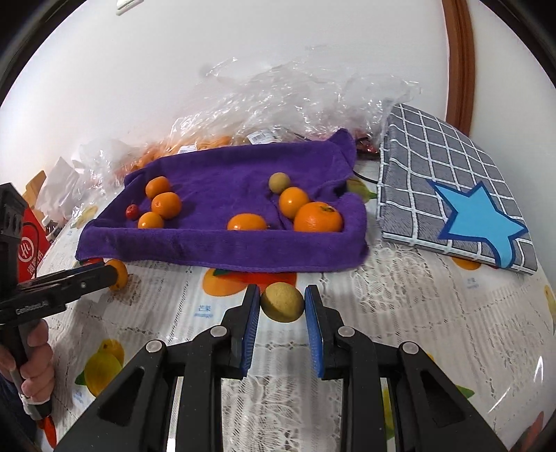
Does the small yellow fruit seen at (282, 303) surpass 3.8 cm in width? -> No
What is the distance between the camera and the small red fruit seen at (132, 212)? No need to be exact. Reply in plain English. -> Relative to the camera, the small red fruit seen at (132, 212) sits at a depth of 25 cm.
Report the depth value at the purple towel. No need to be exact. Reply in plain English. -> The distance between the lens and the purple towel is 30 cm.
